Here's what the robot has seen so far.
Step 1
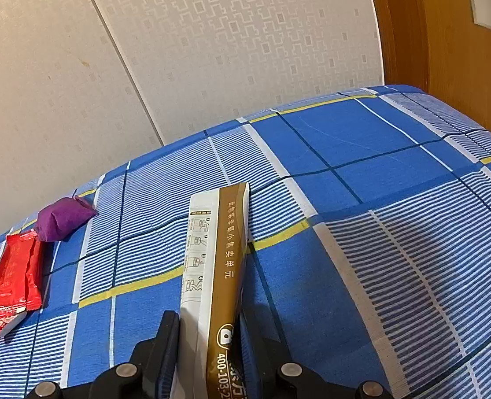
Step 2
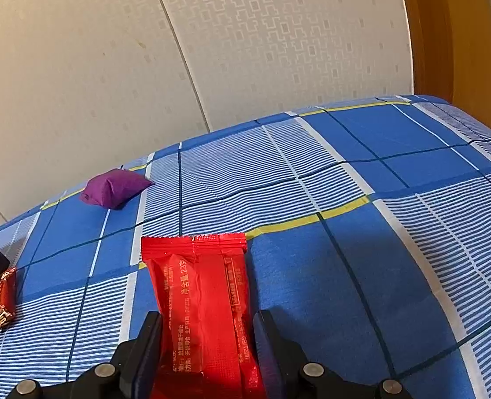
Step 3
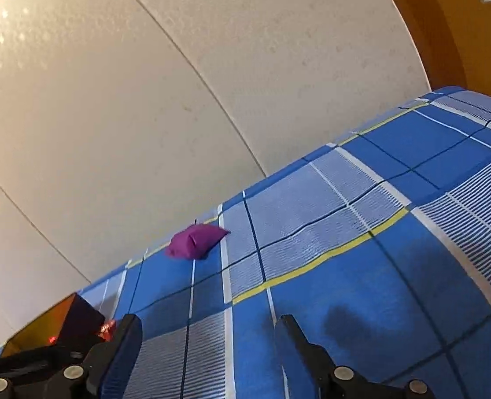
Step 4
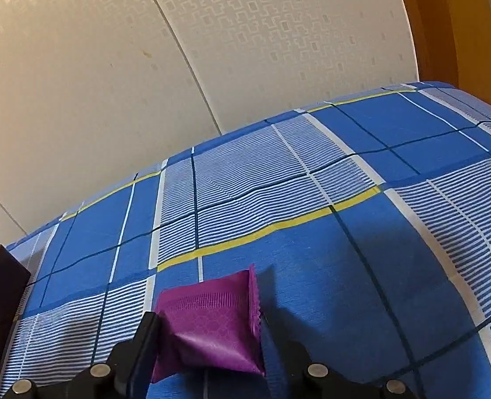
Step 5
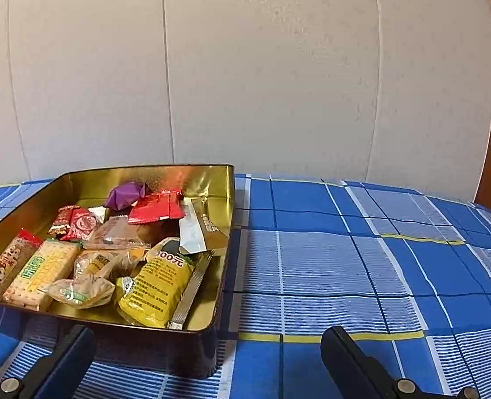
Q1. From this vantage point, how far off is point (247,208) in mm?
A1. 370 mm.

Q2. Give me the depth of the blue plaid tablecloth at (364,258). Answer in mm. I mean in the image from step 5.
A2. 277 mm.

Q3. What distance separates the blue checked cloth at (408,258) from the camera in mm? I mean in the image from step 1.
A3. 130 mm.

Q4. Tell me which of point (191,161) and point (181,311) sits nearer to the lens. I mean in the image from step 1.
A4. Point (181,311).

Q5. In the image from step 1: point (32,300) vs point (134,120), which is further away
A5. Point (134,120).

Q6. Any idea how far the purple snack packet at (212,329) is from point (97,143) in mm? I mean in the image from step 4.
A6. 337 mm.

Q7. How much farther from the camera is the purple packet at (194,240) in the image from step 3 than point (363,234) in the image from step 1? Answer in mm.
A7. 137 mm.

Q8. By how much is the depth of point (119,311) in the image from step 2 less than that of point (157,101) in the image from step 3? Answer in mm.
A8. 209 mm.

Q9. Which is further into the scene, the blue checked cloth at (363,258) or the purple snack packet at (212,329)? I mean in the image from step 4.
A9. The blue checked cloth.

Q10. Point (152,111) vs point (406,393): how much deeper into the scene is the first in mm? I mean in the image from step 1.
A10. 240 mm.

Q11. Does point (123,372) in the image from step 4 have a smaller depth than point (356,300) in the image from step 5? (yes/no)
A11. Yes.

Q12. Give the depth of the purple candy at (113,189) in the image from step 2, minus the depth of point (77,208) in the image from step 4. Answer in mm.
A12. -95 mm.

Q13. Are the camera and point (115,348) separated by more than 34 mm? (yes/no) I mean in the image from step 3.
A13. Yes.

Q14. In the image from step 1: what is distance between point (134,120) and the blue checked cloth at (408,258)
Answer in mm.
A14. 325 mm.

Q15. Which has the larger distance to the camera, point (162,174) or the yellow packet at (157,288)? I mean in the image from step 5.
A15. Point (162,174).

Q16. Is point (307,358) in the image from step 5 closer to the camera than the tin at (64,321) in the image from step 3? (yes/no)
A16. Yes.

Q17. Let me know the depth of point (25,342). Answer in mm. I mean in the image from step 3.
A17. 319 mm.

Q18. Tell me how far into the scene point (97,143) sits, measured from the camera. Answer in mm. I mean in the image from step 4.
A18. 339 mm.

